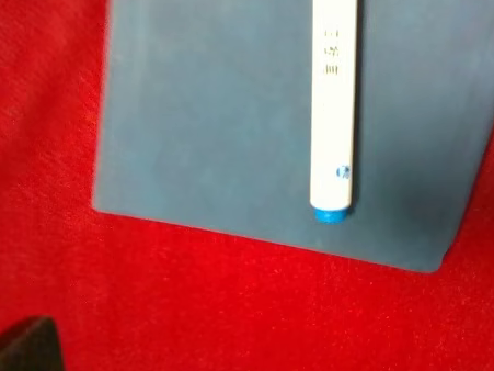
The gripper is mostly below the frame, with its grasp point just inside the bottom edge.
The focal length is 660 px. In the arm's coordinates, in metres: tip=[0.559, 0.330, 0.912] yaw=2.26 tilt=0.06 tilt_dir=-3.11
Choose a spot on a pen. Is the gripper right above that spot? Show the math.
Pen: at (335, 79)
Spot straight below the gripper: (305, 137)
Offset right in the image ~ 0.011 m
Offset up in the image ~ 0.026 m
Image right, in the arm's axes = (cos(yaw), sin(yaw)) = (cos(2.26), sin(2.26)) = (-0.636, 0.772)
Image up, in the arm's axes = (-sin(yaw), cos(yaw)) = (-0.772, -0.636)
Move = offset right * image right + offset up * image up = 0.011 * (-0.636, 0.772) + 0.026 * (-0.772, -0.636) = (-0.027, -0.008) m
Goal = tip + move = (0.559, 0.330) + (-0.027, -0.008) = (0.532, 0.322) m
Length of the move = sqrt((-0.027)**2 + (-0.008)**2) = 0.028 m
Lined up (within 0.02 m)? 0.028 >= 0.02, so no
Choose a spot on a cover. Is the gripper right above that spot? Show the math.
Cover: at (197, 90)
Spot straight below the gripper: (305, 137)
Offset right in the image ~ -0.042 m
Offset up in the image ~ 0.020 m
Image right, in the arm's axes = (cos(yaw), sin(yaw)) = (cos(2.26), sin(2.26)) = (-0.636, 0.772)
Image up, in the arm's axes = (-sin(yaw), cos(yaw)) = (-0.772, -0.636)
Move = offset right * image right + offset up * image up = -0.042 * (-0.636, 0.772) + 0.020 * (-0.772, -0.636) = (0.011, -0.045) m
Goal = tip + move = (0.559, 0.330) + (0.011, -0.045) = (0.570, 0.285) m
Length of the move = sqrt(0.011**2 + (-0.045)**2) = 0.046 m
Lined up (within 0.02 m)? 0.046 >= 0.02, so no
